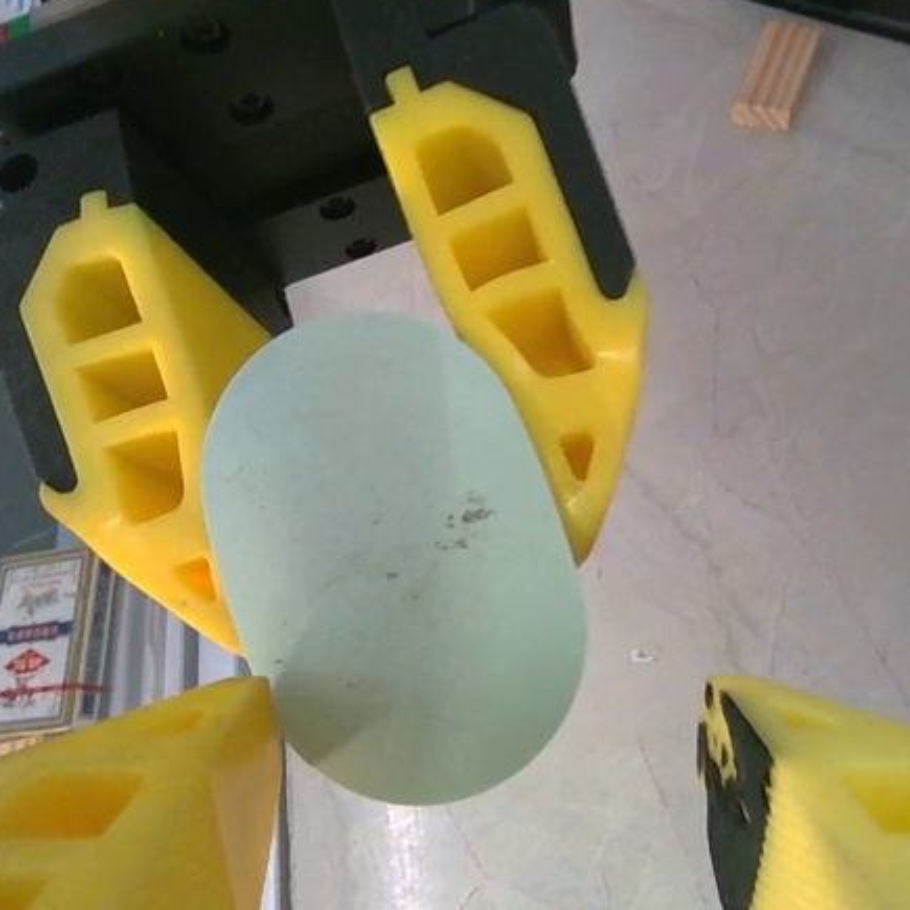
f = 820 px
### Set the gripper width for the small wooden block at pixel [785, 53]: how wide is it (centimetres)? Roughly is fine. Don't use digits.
three centimetres

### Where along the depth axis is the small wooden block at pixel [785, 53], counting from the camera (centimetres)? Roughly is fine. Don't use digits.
forty-three centimetres

